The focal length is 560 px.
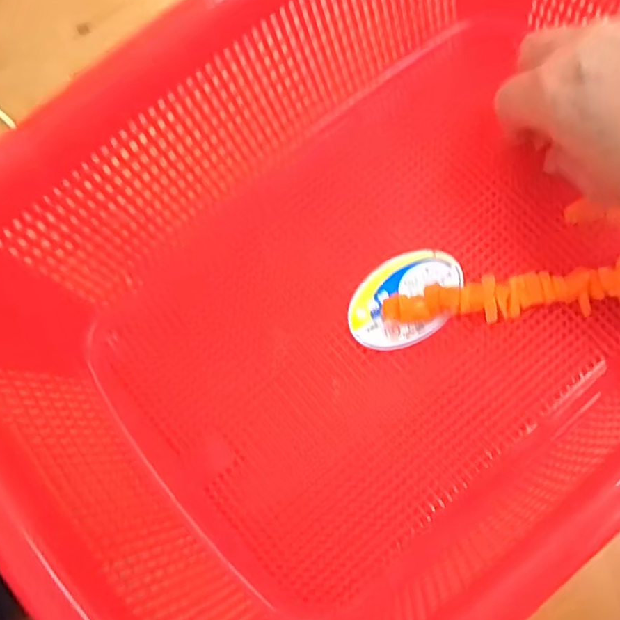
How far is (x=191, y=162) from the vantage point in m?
0.28

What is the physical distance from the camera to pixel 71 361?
0.28m

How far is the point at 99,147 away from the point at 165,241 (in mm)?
59

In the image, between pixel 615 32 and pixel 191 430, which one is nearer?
pixel 615 32

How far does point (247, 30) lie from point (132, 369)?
0.16 metres

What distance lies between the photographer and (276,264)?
29.1 cm

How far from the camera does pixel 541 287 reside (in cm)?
23.5

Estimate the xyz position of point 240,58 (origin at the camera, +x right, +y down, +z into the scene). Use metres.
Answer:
(-0.026, -0.106, 0.258)

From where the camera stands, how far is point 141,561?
0.713 ft

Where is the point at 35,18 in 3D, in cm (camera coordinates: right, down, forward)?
(-15.0, -16.4, 37.2)

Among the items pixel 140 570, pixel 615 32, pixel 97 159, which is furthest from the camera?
pixel 97 159

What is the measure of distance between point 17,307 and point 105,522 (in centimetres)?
9.8

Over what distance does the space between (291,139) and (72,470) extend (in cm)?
18.5

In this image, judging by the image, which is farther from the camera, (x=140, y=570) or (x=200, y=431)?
(x=200, y=431)

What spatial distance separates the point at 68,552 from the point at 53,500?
0.89 inches

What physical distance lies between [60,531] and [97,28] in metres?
0.28

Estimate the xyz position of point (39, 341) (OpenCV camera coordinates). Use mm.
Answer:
(-112, 15, 265)

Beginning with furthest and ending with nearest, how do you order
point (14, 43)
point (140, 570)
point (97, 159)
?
point (14, 43)
point (97, 159)
point (140, 570)

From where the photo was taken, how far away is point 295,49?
270 mm

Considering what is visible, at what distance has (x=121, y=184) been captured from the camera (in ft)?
0.87

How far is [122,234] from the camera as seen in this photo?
283mm

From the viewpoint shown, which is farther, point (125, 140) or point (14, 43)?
point (14, 43)

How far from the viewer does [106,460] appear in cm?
25.5
